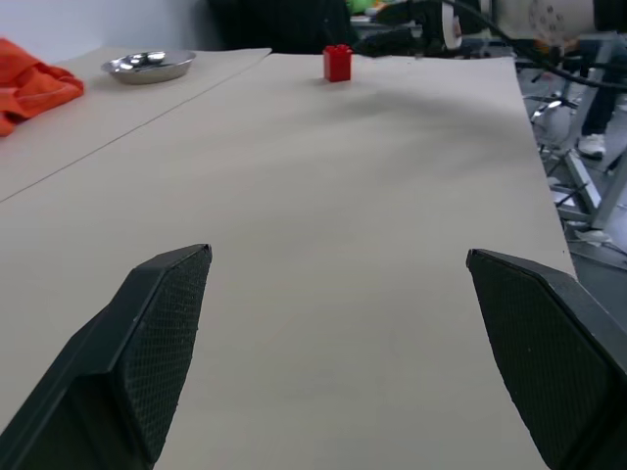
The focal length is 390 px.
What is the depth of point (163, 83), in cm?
60.5
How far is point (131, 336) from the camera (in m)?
0.061
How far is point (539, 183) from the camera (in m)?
0.290
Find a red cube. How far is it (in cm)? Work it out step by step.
Location: (338, 56)
Edges: (337, 46), (337, 81)
Size in the image = 81 - 46 = 35 px
Physical size ~ 4.6 cm
Distance from the camera = focal length * physical size / size in the image = 390 * 4.6 / 35 = 51.3 cm
